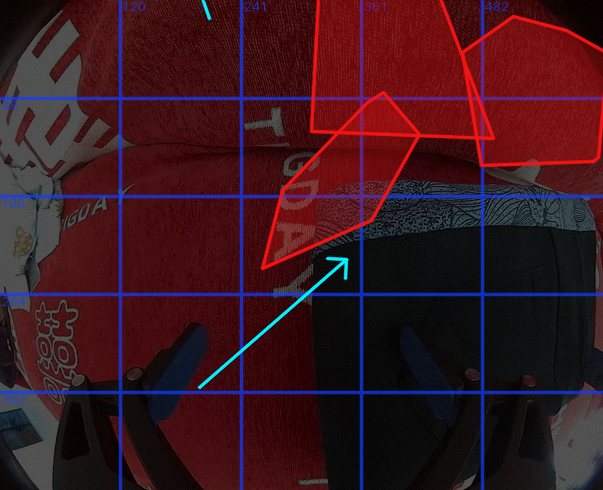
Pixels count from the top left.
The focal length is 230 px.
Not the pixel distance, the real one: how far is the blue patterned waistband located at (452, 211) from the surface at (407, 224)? approx. 3.3 cm
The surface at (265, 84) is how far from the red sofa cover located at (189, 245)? approx. 16.6 cm
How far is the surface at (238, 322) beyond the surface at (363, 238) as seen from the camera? approx. 5.6 cm
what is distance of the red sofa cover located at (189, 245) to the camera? approx. 21.5 cm
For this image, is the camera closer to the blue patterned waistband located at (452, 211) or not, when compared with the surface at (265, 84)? yes
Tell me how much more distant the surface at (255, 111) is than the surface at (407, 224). approx. 4.5 cm
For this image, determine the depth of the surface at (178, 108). approx. 17.0 cm
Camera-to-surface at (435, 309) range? approx. 11.7 cm
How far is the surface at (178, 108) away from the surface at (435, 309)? approx. 27.0 cm
